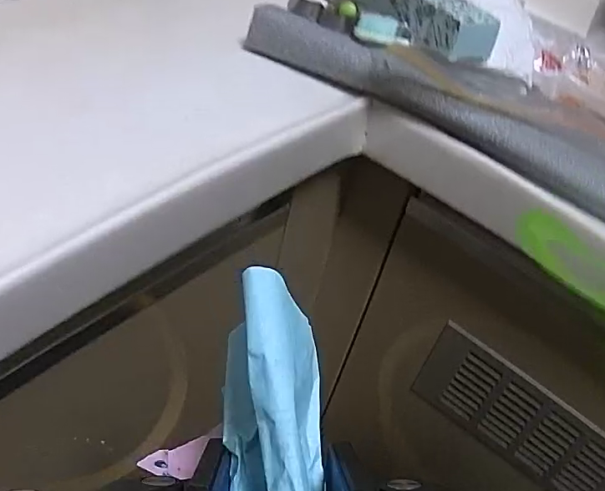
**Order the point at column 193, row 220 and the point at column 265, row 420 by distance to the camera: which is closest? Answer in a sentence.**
That's the point at column 265, row 420.

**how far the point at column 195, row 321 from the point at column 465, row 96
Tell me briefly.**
Around 8.3 inches, point to point.

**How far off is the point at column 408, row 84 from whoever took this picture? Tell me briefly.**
Somewhere near 14.2 inches.

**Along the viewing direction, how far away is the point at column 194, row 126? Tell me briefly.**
12.8 inches, roughly.

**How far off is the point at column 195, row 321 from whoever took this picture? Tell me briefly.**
Estimated at 14.6 inches.

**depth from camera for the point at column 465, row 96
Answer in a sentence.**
It's 14.0 inches away.

